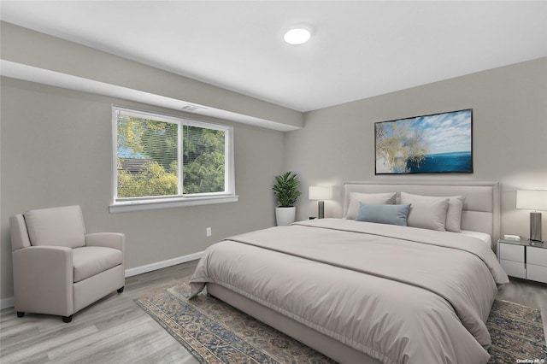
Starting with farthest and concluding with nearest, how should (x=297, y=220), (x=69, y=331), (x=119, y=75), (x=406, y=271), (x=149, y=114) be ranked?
(x=297, y=220) → (x=149, y=114) → (x=119, y=75) → (x=69, y=331) → (x=406, y=271)

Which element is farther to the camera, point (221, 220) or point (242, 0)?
point (221, 220)

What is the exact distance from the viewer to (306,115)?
527 cm

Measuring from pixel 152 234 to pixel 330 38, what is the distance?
3183 millimetres

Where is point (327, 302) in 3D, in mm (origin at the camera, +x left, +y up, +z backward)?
(-338, -748, -1656)

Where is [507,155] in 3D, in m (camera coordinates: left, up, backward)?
(-2.84, 0.32, -3.23)

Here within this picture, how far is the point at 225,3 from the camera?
205 centimetres

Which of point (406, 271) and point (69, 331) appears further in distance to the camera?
point (69, 331)

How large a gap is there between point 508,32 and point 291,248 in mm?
2837

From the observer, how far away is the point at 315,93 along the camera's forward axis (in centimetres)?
418

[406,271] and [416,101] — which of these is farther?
[416,101]

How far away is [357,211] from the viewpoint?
3.89 m

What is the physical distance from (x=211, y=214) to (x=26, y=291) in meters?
2.33

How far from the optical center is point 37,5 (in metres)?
2.04

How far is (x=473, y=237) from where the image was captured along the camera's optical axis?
2785 mm

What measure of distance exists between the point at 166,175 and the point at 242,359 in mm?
2712

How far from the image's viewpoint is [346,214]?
4.45m

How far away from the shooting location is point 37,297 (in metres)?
2.30

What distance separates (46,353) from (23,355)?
5.4 inches

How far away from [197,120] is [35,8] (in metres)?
2.20

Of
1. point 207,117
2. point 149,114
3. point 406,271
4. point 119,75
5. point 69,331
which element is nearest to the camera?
point 406,271

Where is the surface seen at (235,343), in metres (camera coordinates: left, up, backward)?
(0.28, -1.19, -1.96)

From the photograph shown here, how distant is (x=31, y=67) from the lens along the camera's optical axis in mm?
2346
